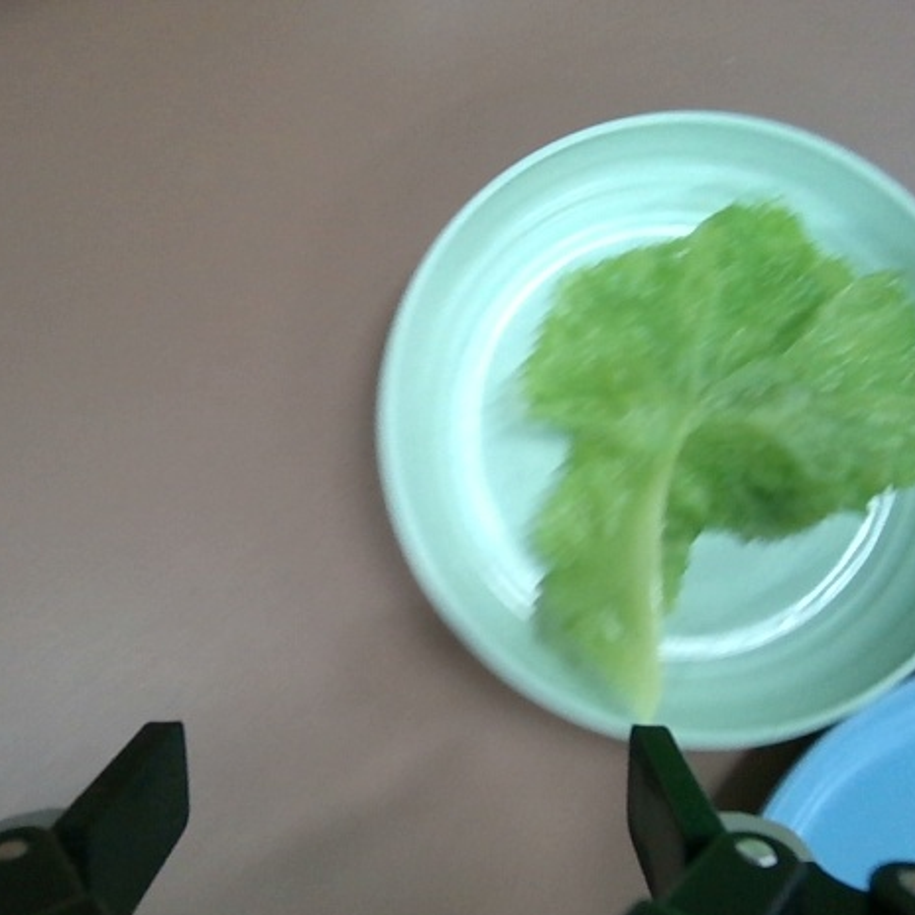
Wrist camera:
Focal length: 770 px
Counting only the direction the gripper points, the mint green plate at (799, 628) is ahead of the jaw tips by 7.7cm.
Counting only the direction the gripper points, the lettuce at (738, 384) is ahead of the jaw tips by 8.0cm.
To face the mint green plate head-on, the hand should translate 11.9cm right and 0.9cm up.
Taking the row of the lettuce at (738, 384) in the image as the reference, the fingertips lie below it.
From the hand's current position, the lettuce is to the right.
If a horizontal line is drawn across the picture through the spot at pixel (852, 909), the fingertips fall above it.
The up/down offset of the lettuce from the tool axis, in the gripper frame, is 8.5cm up.
